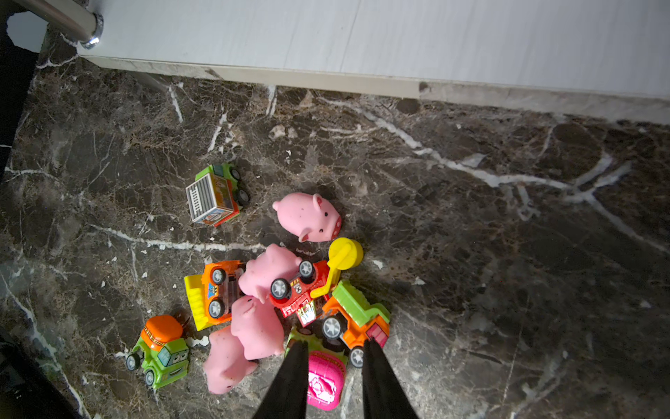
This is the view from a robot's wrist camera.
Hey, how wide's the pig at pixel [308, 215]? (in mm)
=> About 32 millimeters.
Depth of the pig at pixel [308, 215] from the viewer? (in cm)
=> Maybe 16.4 centimeters.
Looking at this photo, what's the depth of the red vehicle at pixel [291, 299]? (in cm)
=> It's roughly 15.9 centimeters from the lens.
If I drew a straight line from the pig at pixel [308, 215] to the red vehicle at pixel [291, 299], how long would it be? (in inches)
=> ~2.1 inches
